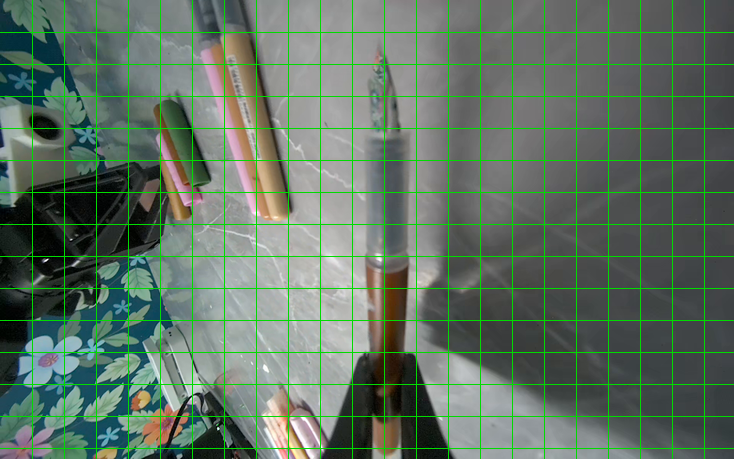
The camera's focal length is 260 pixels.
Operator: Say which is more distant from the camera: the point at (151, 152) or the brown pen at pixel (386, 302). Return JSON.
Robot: {"result": "point at (151, 152)"}
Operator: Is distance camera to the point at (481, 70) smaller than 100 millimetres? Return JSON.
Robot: {"result": true}
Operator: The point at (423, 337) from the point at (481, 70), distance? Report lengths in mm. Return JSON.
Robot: {"result_mm": 90}
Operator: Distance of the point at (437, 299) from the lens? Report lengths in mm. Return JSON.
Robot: {"result_mm": 95}
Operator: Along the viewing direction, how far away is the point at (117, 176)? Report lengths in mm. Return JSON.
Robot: {"result_mm": 214}
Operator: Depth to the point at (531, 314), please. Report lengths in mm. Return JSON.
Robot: {"result_mm": 75}
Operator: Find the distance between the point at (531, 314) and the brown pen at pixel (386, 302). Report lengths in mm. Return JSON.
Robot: {"result_mm": 43}
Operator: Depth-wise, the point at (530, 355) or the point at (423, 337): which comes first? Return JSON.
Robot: {"result": "point at (530, 355)"}
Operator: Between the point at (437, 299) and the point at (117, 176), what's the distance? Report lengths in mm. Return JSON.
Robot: {"result_mm": 278}
